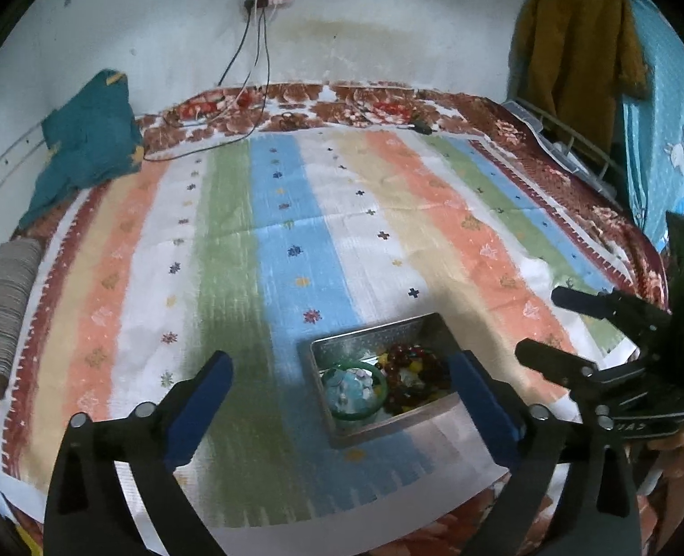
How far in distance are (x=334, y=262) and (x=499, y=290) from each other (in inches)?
10.31

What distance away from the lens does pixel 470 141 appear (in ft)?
2.689

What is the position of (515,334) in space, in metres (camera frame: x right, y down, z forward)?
(0.246, 0.080, 0.332)

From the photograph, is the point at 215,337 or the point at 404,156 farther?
the point at 404,156

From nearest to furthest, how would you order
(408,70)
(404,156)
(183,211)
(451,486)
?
(451,486)
(183,211)
(404,156)
(408,70)

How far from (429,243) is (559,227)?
0.438m

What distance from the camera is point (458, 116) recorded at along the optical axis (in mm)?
875

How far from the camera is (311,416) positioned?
251 millimetres

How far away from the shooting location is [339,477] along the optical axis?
0.207 metres

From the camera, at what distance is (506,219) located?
0.526 metres

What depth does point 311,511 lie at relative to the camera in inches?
7.09

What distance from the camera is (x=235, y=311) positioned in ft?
1.061

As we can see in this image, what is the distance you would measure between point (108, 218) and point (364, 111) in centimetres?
81.1

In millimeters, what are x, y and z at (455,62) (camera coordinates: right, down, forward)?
(495, -939, 858)

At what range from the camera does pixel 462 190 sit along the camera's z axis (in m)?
0.573

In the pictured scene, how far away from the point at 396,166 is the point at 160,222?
51.8cm

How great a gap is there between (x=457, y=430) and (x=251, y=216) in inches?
17.09

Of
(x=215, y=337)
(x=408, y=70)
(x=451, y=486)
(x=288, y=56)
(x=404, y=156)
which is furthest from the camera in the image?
(x=408, y=70)

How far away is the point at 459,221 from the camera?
0.482 m

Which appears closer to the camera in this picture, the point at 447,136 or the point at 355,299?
the point at 355,299

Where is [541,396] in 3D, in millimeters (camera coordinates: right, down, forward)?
(261, 155, 267)

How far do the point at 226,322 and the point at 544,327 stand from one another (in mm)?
454

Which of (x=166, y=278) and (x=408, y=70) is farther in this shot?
(x=408, y=70)
